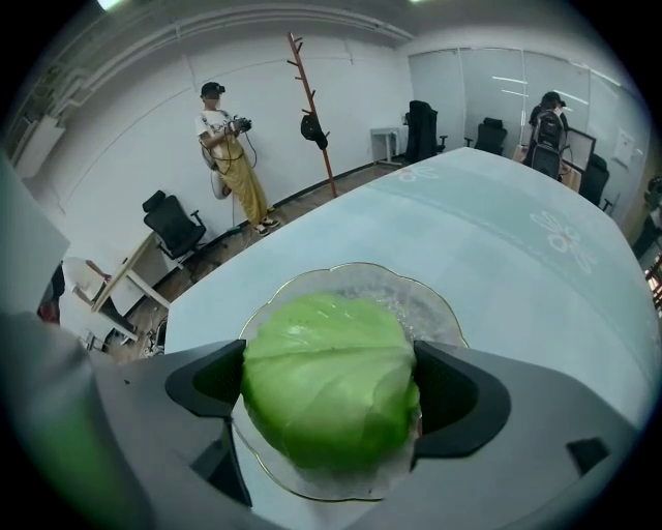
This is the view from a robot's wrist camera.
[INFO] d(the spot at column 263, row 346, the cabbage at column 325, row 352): 1.5 in.
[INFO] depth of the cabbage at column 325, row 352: 3.0 in.
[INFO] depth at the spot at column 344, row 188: 87.8 in.
